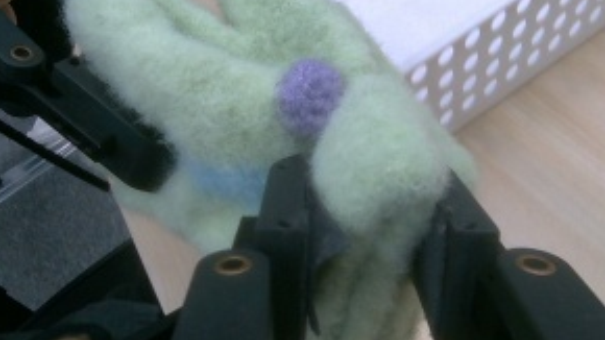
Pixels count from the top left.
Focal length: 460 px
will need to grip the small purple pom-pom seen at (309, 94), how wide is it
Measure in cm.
1.3 cm
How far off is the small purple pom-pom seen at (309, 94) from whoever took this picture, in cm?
9.3 cm
